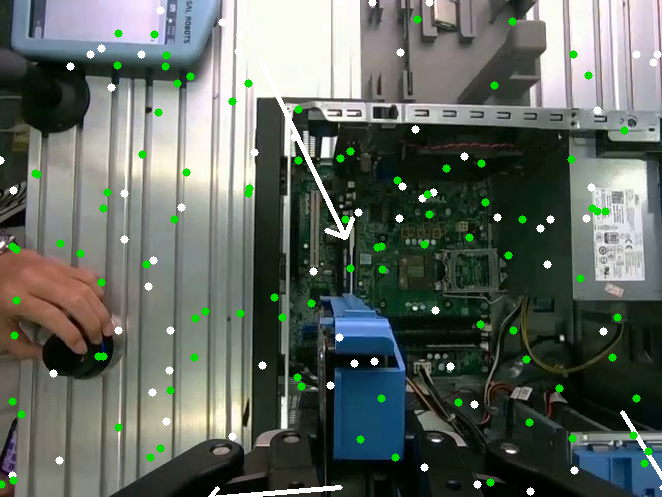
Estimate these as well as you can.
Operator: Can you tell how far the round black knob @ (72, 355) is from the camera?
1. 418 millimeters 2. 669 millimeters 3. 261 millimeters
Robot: 1. 418 millimeters
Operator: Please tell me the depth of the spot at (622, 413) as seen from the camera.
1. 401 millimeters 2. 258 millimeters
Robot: 1. 401 millimeters
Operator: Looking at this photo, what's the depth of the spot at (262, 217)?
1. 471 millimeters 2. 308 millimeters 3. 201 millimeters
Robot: 2. 308 millimeters
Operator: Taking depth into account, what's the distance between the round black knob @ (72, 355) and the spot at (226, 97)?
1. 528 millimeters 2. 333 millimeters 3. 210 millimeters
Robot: 2. 333 millimeters
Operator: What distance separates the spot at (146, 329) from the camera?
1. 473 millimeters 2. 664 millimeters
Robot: 1. 473 millimeters
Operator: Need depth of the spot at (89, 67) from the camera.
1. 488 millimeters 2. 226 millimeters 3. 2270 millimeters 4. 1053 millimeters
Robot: 1. 488 millimeters
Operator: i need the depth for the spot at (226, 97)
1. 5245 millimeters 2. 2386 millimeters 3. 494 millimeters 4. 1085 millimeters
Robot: 3. 494 millimeters
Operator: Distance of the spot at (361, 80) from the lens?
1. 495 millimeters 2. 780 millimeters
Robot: 1. 495 millimeters
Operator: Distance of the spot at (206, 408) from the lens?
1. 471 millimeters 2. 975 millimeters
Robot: 1. 471 millimeters
